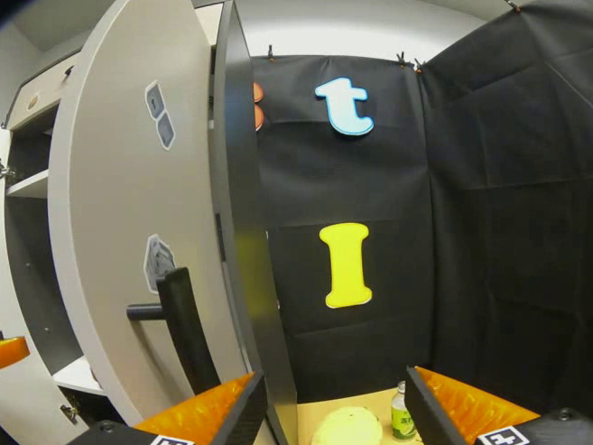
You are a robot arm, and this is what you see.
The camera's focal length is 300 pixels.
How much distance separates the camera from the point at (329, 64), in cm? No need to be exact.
Its depth is about 98cm.
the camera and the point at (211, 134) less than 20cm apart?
No.
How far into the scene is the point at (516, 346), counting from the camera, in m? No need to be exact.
About 0.58m.
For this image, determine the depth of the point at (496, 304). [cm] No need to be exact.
68cm or so.
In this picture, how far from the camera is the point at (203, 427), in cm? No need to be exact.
8cm.
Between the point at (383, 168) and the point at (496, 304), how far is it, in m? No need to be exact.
roughly 0.64m
